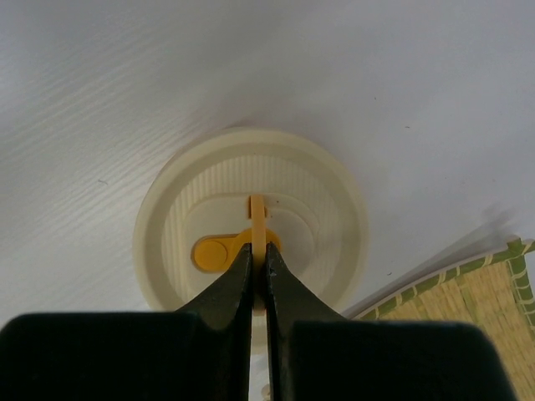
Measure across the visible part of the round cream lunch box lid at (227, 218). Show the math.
True span ≈ 10.5 cm
Endpoints: (137, 218), (366, 220)
Apparent span = √((366 − 137)² + (220 − 218)²) = 229 px
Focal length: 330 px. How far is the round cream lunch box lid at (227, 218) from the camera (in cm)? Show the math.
Depth = focal length × true span ÷ apparent span = 330 × 10.5 ÷ 229 = 15.1 cm
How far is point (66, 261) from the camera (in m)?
0.213
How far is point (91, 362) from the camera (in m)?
0.031
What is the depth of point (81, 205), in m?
0.207
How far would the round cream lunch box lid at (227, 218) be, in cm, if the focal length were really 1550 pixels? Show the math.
Depth = focal length × true span ÷ apparent span = 1550 × 10.5 ÷ 229 = 71.1 cm
